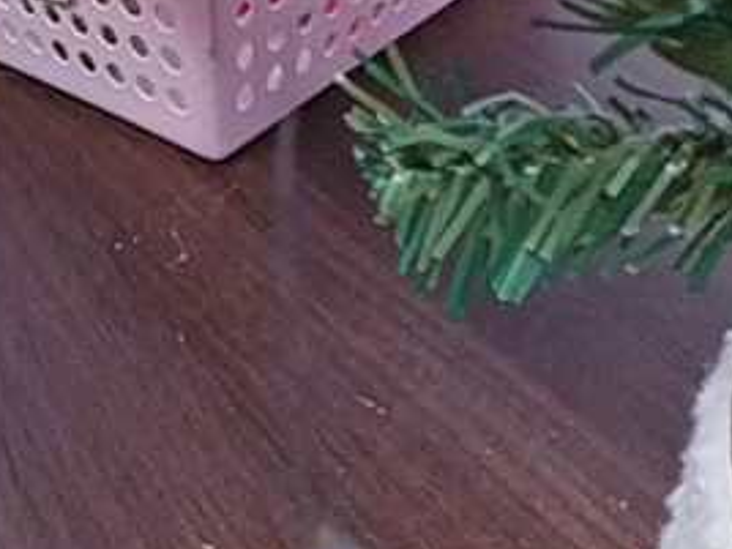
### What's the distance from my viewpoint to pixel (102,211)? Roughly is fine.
28 centimeters.

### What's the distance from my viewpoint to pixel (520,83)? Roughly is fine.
35 centimeters.

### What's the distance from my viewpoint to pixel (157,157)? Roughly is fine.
31 centimeters.

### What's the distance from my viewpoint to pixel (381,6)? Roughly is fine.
34 centimeters.

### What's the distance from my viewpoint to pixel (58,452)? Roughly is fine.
21 centimeters.

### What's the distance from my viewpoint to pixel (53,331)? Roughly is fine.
24 centimeters.

